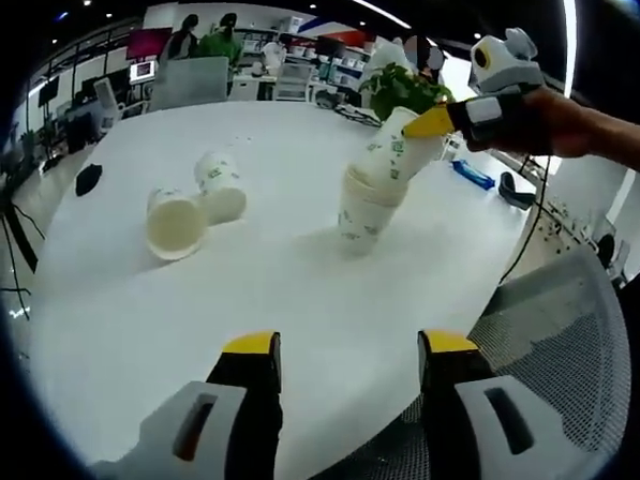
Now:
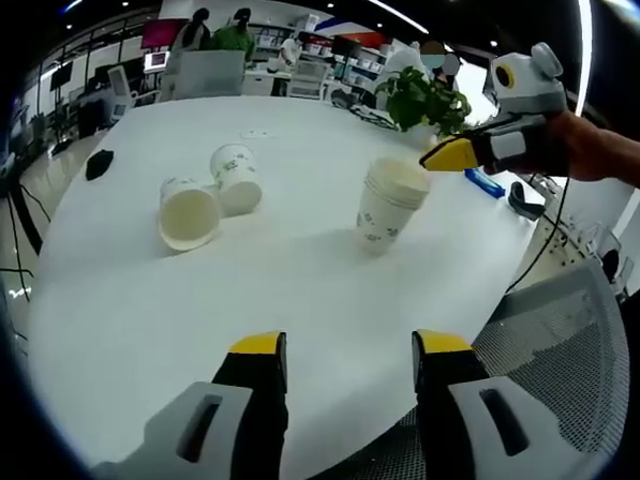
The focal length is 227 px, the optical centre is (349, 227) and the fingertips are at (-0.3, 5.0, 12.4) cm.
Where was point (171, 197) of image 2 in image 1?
[156, 208]
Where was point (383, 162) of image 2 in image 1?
[362, 159]
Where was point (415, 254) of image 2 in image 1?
[401, 250]
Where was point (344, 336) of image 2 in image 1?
[335, 338]
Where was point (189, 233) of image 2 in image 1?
[176, 242]
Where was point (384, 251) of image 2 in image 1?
[369, 249]
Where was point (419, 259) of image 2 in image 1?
[406, 256]
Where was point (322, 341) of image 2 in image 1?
[313, 343]
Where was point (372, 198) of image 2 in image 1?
[348, 197]
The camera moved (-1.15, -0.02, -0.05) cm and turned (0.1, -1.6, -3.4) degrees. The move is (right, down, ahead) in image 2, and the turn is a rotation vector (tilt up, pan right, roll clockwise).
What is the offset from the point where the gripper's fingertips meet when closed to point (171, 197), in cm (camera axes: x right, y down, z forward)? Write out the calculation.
Same point in image 1: (156, 208)
Lens distortion: too large to triangulate
Depth ~ 17.1 cm
Right of the camera ~ -17.6 cm
Down from the camera ~ -3.0 cm
From the fingertips = (right, down, depth) - fingertips = (-17.6, -3.0, 17.1) - (-0.3, 5.0, 12.4) = (-17.3, -8.0, 4.7) cm
Would closing now pinch that exact spot? no
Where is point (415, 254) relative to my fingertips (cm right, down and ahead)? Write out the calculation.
Same point in image 1: (401, 250)
Lens distortion: small
Without the rotation = (401, 250) rotated by (-0.1, 1.6, 3.4) degrees = (406, 254)
Shift in x = 406 - 415 = -9 px, too small to triangulate
Depth ~ 32.3 cm
Right of the camera ~ 9.7 cm
Down from the camera ~ 3.9 cm
From the fingertips = (right, down, depth) - fingertips = (9.7, 3.9, 32.3) - (-0.3, 5.0, 12.4) = (10.0, -1.1, 19.9) cm
Would closing now pinch that exact spot? no
